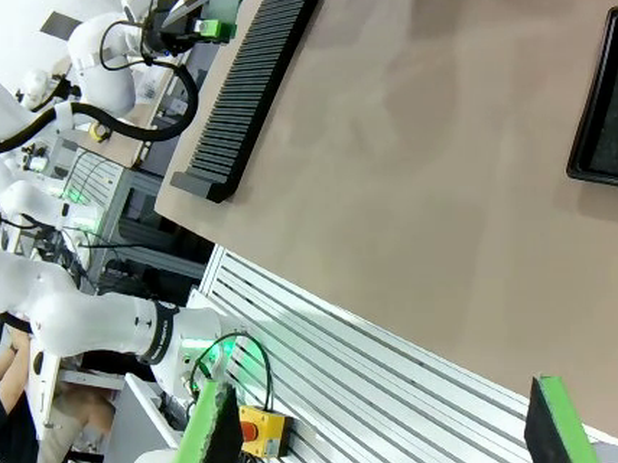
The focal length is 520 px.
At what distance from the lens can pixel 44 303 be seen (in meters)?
0.813

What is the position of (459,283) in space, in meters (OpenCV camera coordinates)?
(0.153, 0.053, 0.512)

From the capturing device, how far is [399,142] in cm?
63.6

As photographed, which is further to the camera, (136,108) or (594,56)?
(136,108)

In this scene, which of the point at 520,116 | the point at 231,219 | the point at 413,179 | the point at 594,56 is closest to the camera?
the point at 594,56

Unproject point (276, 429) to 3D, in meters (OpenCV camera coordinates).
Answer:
(-0.059, 0.328, 0.823)

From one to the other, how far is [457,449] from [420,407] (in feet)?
0.268

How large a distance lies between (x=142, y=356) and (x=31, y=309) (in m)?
0.261

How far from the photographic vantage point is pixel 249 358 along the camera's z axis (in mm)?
982

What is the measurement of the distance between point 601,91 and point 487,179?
6.04 inches

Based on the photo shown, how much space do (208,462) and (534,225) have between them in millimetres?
433

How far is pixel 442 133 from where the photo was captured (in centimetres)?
58.6

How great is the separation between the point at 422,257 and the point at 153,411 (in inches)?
32.07

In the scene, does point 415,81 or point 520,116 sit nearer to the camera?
point 520,116

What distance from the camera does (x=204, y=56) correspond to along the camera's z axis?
3.583 meters

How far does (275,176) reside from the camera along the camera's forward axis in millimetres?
820

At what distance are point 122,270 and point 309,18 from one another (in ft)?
5.691

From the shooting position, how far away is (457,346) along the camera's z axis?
1.619ft

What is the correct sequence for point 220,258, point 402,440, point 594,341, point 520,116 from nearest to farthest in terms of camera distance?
1. point 594,341
2. point 520,116
3. point 402,440
4. point 220,258

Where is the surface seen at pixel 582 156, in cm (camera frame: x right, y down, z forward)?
(24.6, -7.0, 42.1)

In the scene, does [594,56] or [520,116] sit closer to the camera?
[594,56]

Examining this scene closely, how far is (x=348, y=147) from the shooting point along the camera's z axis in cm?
70.5

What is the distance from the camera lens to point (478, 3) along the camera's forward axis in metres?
0.599
